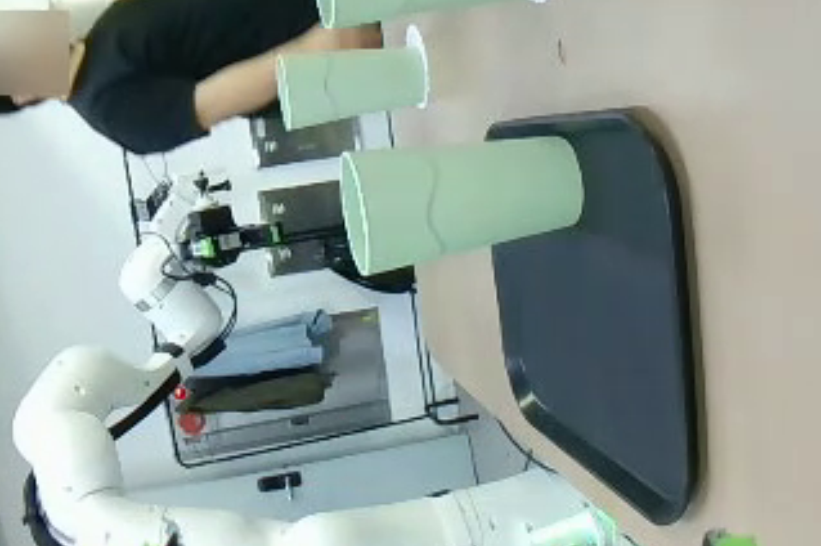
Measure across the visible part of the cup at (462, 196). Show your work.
Actual size ≈ 6.8 cm
Opposite edges: (454, 148), (471, 247)
Size in pixels = sqrt((471 - 454)^2 + (247 - 148)^2) = 100 px
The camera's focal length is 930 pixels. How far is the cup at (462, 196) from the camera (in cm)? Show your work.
Distance from the camera = focal length * actual size / size in pixels = 930 * 6.8 / 100 = 63.2 cm
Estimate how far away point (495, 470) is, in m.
4.287
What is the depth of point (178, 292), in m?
1.358
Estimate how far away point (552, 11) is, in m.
0.646
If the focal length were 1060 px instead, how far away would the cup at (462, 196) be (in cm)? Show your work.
Distance from the camera = focal length * actual size / size in pixels = 1060 * 6.8 / 100 = 72.1 cm
